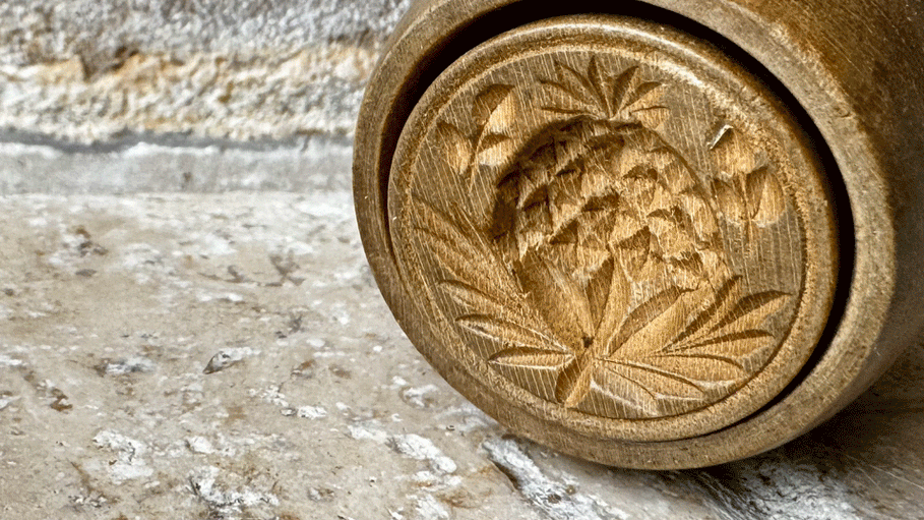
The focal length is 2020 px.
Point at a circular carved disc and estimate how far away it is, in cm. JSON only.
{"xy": [610, 229], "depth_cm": 19.5}
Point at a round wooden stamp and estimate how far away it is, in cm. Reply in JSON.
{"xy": [675, 160], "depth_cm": 18.9}
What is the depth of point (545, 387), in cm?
19.8
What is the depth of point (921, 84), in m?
0.185
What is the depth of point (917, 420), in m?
0.211
